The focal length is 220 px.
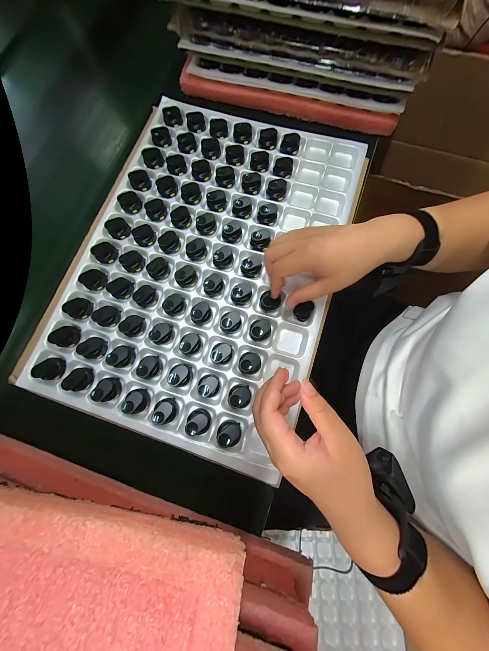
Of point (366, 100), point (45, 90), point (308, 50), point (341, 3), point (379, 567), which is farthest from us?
point (45, 90)

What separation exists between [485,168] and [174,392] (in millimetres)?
1093

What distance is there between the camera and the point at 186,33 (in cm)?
33.2

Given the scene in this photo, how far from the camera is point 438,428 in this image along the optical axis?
0.200 metres

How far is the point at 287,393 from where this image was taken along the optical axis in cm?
23.1

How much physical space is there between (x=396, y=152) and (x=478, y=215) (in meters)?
0.650

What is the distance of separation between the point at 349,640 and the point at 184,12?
1261 mm

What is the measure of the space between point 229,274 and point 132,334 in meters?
0.158

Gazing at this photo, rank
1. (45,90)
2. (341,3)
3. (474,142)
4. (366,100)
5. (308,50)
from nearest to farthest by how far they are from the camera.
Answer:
(341,3) → (308,50) → (366,100) → (474,142) → (45,90)

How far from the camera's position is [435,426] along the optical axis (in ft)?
0.669

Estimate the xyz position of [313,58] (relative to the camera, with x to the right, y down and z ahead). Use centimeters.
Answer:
(9.8, -37.5, 31.0)

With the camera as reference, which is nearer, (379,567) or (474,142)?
(379,567)

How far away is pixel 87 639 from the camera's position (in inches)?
4.54

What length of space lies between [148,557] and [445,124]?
1.034 meters

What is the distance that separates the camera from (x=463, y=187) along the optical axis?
737 mm

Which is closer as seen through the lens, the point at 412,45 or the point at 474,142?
the point at 412,45

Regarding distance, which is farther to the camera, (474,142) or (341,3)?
(474,142)

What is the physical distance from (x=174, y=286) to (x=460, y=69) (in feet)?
2.703

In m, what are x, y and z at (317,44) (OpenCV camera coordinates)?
(0.099, -0.380, 0.298)

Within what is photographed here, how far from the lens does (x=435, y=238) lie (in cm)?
24.3

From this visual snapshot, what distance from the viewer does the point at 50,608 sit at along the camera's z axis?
0.119m

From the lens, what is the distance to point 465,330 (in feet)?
0.639

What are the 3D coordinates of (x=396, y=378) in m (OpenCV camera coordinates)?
(0.195, 0.068, 0.283)
